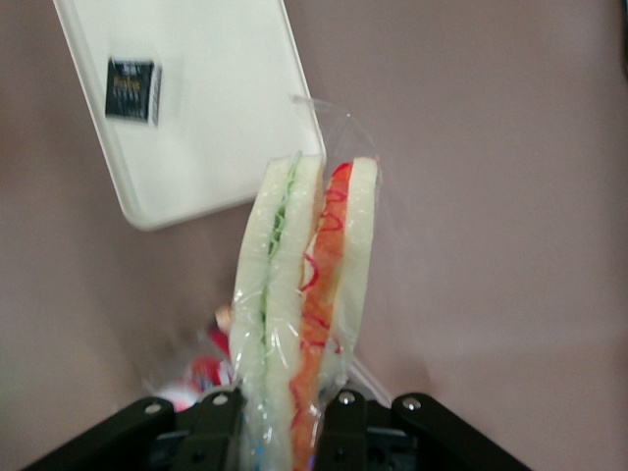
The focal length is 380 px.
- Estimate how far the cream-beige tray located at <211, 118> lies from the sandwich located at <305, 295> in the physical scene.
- 15.3 inches
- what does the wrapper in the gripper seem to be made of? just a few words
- thin clear plastic
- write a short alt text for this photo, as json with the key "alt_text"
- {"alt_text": "a black gripper with a wrapped sandwich between its jaws, next to a white tray with a small dark packet on it"}
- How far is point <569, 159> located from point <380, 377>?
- 13.9 inches
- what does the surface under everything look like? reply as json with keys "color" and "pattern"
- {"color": "dull pinkish brown", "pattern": "plain"}
